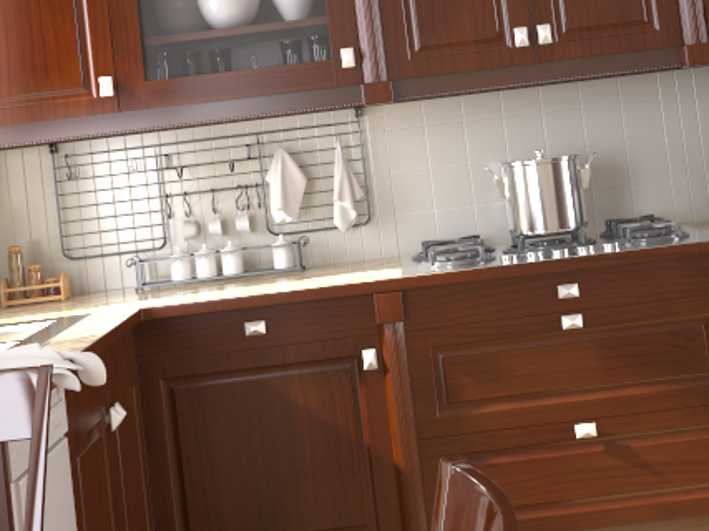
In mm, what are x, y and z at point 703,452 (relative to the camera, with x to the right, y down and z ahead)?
(873, 460, 3783)

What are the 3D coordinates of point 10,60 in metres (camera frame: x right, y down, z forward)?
(-0.91, -0.54, 3.86)

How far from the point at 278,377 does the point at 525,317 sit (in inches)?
25.3

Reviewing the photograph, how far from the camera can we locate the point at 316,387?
12.4 feet

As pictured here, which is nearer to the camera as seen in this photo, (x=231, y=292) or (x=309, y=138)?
(x=231, y=292)

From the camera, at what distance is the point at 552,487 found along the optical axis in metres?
3.80

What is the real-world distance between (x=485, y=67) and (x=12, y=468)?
1767 mm

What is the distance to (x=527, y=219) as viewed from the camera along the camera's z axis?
13.0 feet

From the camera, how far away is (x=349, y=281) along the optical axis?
149 inches

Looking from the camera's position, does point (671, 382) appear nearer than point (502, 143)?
Yes

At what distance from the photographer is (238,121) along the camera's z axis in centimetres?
424

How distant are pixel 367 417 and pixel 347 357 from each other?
0.51ft

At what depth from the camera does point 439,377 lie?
3793 mm

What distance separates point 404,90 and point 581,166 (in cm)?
72

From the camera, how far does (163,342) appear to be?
149 inches

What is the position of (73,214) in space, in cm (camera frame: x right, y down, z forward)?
(-82, -15, 435)

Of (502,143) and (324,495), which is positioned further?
(502,143)

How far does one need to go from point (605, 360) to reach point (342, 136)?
105cm

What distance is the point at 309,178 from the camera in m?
4.33

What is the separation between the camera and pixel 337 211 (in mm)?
4251

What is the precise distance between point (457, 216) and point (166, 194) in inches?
33.5
